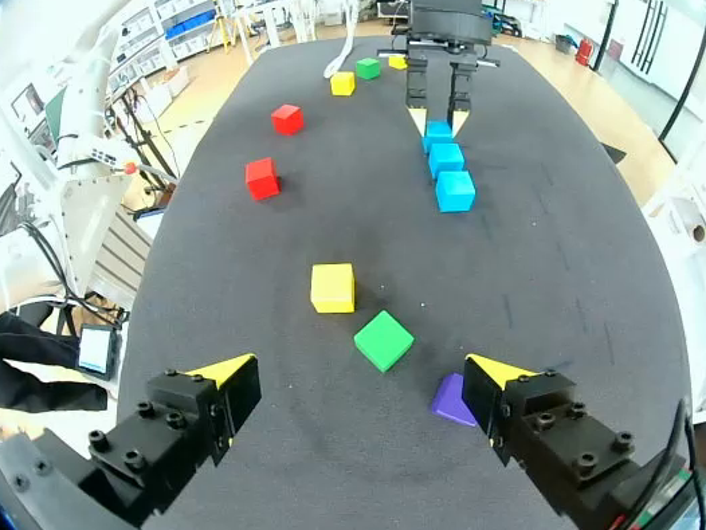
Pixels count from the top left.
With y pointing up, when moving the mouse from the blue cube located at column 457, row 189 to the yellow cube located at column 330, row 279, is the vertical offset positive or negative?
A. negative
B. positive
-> A
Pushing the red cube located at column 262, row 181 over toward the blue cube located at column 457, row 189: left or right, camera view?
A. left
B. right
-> B
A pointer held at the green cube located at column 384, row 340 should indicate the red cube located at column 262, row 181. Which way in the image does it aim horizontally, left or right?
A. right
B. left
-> B
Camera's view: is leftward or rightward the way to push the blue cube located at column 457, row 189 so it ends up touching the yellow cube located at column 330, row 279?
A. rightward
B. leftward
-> B
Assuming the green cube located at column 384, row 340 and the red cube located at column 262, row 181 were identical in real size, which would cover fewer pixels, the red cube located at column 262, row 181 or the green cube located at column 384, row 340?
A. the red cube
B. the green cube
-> A
